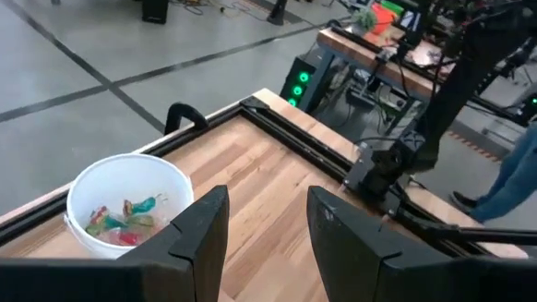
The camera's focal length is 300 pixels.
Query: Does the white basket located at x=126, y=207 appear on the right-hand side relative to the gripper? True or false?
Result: false
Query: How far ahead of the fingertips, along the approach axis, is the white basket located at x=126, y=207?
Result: 0.270 meters from the fingertips.
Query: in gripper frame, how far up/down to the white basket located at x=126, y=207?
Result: It's 0.165 meters down in the gripper's frame.
